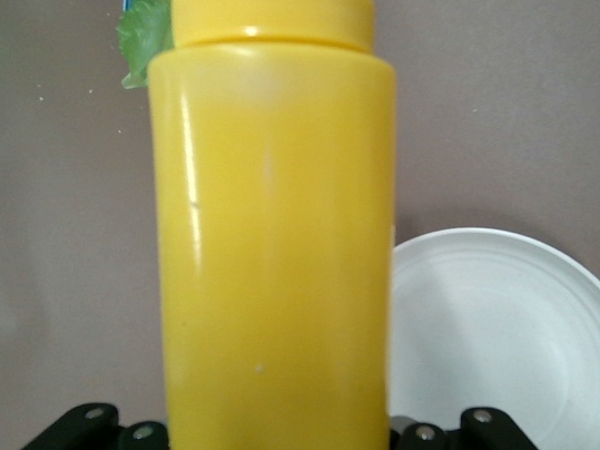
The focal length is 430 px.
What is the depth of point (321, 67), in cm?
7.2
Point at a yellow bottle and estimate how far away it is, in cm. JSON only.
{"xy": [272, 96], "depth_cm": 7.0}
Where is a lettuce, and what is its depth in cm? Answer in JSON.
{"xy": [145, 23], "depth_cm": 36.4}
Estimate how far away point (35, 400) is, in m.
0.47
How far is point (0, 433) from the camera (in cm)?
49.2
